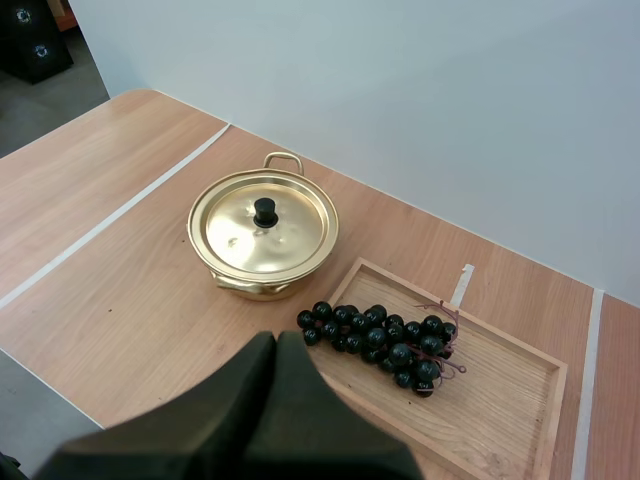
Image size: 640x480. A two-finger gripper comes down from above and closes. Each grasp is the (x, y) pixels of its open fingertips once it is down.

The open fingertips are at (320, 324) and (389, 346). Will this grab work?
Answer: No

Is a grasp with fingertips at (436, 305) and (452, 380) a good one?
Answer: No

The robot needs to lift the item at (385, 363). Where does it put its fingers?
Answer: [[370, 369], [372, 306]]

